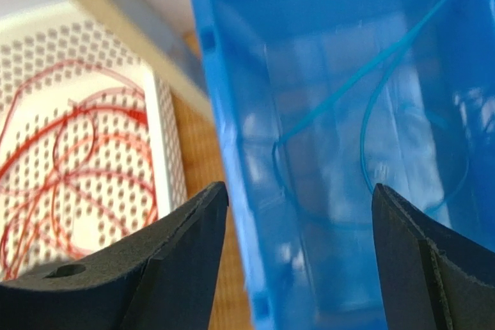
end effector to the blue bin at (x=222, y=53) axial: 0.087 metres.
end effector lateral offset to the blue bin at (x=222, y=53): Left: 0.039 metres.
